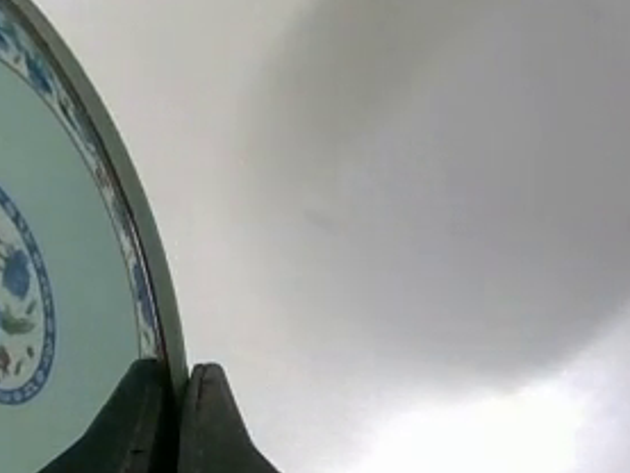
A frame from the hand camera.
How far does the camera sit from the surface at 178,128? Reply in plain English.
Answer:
The surface at 178,128 appears at a camera distance of 375 millimetres.
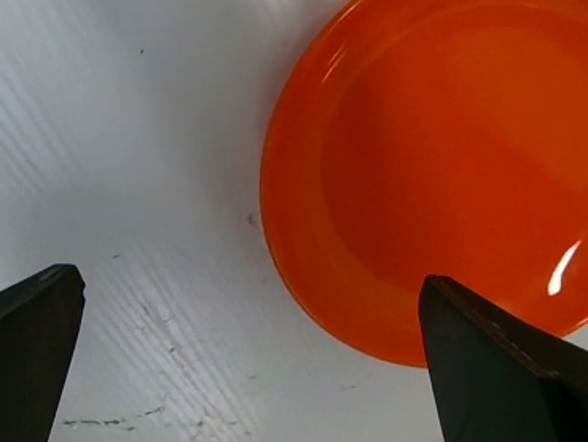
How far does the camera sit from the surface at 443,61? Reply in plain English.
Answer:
The surface at 443,61 appears at a camera distance of 201 millimetres.
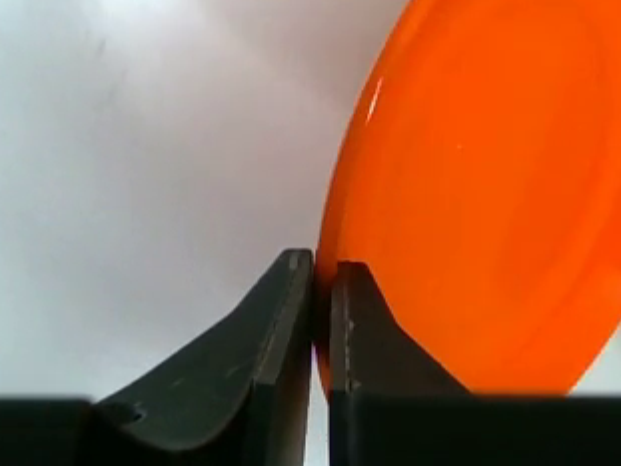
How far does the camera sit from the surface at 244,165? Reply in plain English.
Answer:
The surface at 244,165 appears at a camera distance of 284 millimetres.
